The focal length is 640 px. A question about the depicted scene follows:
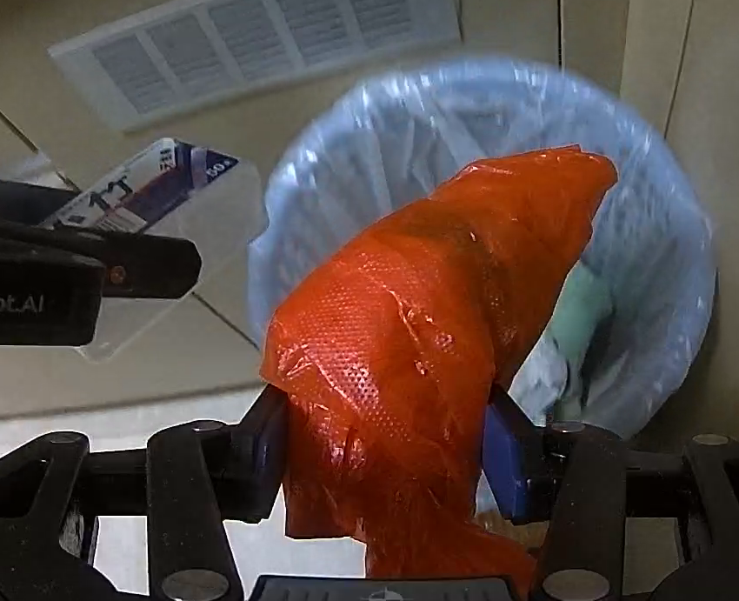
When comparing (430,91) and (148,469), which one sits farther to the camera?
(430,91)

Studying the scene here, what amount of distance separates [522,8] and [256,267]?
0.674 ft

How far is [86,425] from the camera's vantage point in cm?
102.0

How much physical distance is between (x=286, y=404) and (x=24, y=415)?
1145 mm

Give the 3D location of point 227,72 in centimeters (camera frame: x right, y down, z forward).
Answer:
(-8.3, -13.0, 35.4)

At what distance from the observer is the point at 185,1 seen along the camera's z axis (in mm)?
303

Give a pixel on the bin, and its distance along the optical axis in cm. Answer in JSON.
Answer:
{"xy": [648, 198], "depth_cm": 33.3}

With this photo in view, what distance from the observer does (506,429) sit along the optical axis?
0.110 m

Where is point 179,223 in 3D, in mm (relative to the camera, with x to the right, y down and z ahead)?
(-61, -24, 203)

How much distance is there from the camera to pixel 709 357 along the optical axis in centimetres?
31.1

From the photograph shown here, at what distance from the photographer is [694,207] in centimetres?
30.2

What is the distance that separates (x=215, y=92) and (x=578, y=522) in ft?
1.159

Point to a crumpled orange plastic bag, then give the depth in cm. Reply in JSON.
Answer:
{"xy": [430, 303], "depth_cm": 12.8}

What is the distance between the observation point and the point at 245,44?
1.101 feet

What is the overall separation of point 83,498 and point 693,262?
0.970 feet

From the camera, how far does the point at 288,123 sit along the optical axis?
0.402 meters

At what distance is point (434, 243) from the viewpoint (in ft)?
0.450

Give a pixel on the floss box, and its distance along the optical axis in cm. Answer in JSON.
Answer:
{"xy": [161, 190], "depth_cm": 20.6}

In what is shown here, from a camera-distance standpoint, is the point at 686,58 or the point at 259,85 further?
the point at 259,85

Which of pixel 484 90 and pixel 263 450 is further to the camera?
pixel 484 90
